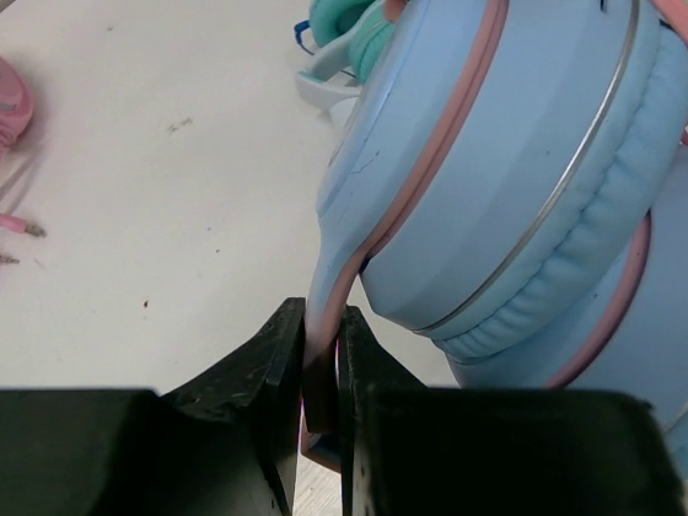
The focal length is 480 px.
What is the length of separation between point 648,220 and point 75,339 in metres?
0.41

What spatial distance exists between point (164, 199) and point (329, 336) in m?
0.35

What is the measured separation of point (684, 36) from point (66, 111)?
53.0 centimetres

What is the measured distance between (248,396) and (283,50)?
0.44 meters

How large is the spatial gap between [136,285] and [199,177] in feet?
0.35

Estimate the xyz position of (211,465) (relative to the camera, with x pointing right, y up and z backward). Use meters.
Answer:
(-0.014, -0.022, -0.051)

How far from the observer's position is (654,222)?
0.10 m

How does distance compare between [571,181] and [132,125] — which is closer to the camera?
[571,181]

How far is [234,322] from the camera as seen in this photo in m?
0.37

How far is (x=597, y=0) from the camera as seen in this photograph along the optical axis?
0.08 m

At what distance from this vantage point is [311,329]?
0.386 ft

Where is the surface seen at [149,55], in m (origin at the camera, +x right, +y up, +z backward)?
(-0.197, 0.205, -0.485)

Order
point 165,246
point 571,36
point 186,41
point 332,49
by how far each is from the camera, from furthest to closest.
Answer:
point 186,41 → point 165,246 → point 332,49 → point 571,36

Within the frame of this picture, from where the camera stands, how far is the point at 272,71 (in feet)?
1.47

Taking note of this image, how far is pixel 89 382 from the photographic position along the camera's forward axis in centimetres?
37.4

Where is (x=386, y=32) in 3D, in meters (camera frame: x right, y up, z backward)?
(0.030, 0.161, -0.345)

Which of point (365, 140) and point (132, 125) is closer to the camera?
point (365, 140)

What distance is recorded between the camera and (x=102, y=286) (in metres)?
0.40

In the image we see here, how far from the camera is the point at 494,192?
3.33 inches

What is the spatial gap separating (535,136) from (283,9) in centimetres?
46.2

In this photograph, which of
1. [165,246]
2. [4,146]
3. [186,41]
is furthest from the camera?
[186,41]

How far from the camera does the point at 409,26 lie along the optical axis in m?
0.09

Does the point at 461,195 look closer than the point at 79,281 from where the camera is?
Yes
